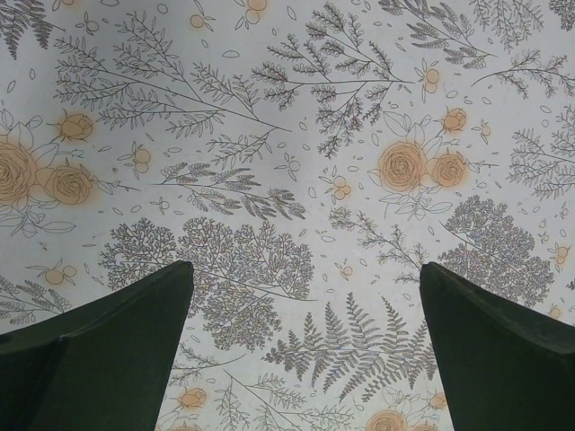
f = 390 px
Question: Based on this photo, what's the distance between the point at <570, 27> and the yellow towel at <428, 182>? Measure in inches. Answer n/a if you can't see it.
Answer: n/a

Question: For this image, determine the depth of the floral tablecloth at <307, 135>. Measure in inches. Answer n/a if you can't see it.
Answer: 11.2 inches

